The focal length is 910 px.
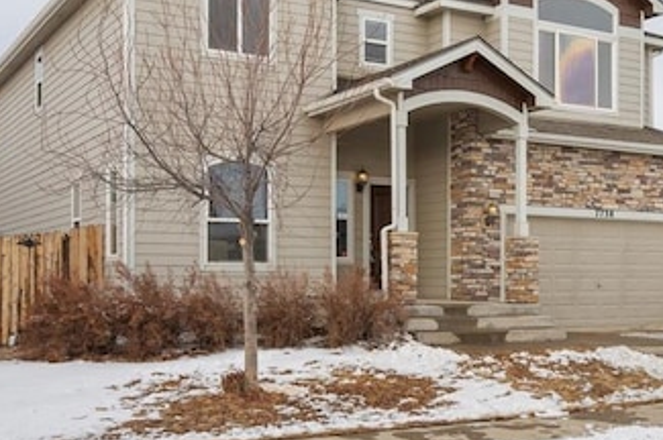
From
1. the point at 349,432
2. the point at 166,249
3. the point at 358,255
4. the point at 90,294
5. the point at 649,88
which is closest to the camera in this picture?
the point at 349,432

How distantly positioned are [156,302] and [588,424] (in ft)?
17.8

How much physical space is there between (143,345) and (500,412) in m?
4.53

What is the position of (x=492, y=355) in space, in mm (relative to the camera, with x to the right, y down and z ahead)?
(2108, 1764, 11897)

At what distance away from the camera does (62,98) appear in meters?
16.8

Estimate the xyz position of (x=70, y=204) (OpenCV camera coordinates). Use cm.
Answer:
(-481, -30, 1708)

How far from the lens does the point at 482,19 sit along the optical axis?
17.0m

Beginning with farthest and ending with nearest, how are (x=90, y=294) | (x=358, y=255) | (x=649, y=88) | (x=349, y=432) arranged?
(x=649, y=88), (x=358, y=255), (x=90, y=294), (x=349, y=432)

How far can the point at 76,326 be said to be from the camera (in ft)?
37.6

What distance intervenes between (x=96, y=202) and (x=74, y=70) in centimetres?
238

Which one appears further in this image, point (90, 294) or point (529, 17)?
point (529, 17)

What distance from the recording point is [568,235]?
17.0 metres

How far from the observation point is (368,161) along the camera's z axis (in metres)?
16.3

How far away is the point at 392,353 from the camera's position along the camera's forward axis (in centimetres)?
1145

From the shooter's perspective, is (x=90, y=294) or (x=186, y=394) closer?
(x=186, y=394)

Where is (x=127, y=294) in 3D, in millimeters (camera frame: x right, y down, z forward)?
(-2544, 921, 11590)

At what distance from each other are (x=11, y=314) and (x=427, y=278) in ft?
23.5

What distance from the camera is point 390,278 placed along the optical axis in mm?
13645

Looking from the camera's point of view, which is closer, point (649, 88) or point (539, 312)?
point (539, 312)

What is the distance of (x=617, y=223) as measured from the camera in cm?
1764

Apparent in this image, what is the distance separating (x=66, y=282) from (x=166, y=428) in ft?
14.8

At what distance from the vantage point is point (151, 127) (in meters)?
11.2

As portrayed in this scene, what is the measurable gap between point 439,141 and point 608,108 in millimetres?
4124
